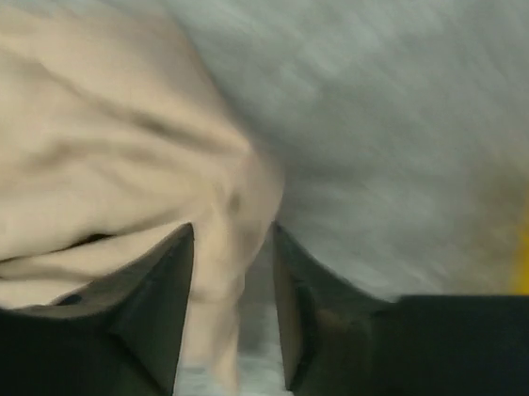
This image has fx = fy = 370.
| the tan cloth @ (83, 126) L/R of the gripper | left |
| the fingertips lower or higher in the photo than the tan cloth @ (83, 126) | lower |
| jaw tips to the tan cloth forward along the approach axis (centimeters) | 17.1 |
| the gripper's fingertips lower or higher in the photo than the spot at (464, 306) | higher |
